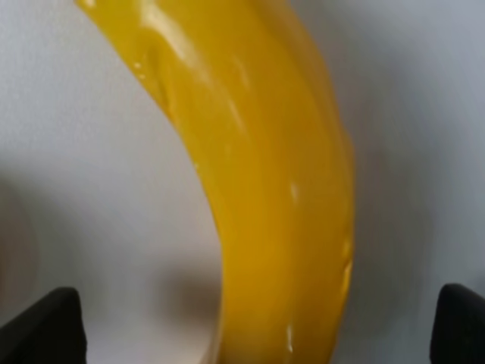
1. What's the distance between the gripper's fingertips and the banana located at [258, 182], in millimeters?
43
